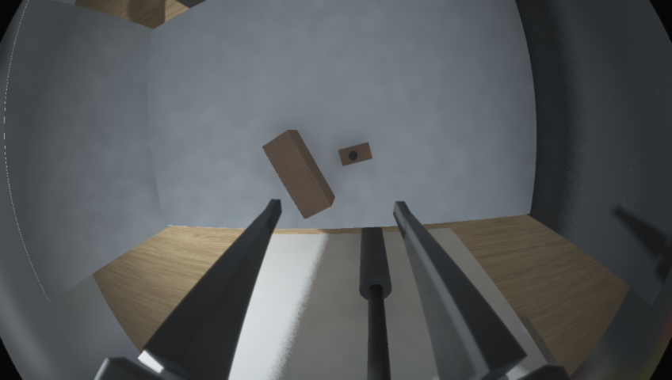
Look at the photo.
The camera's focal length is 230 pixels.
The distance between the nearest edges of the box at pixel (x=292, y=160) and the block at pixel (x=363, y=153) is 53 millimeters.
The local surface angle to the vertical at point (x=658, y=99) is 0 deg.
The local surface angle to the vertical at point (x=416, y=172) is 90 deg.
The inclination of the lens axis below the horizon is 74 deg.
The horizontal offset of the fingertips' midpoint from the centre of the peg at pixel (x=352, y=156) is 9 millimeters.
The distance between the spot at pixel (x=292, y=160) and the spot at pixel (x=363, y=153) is 152 millimeters.
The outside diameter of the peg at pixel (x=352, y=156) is 18 millimeters.
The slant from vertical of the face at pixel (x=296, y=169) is 90 deg.
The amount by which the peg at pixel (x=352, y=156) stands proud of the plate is 27 millimeters.
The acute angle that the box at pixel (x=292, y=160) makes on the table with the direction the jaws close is 60 deg.
